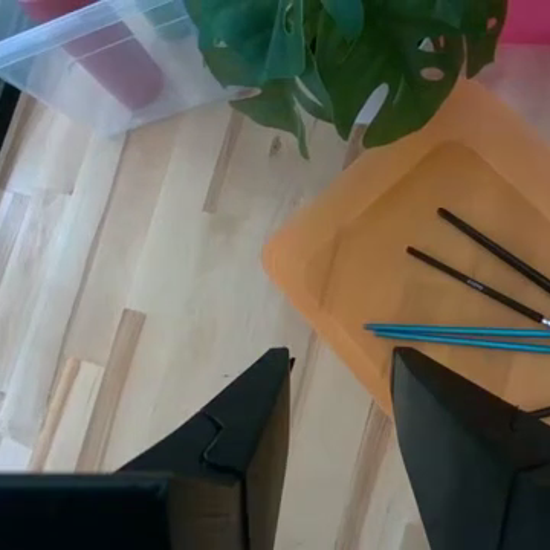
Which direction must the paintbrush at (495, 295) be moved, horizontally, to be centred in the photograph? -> left
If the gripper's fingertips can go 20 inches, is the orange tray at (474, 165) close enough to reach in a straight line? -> yes
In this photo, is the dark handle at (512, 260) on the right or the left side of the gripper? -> right
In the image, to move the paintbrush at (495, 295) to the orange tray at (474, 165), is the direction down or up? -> up
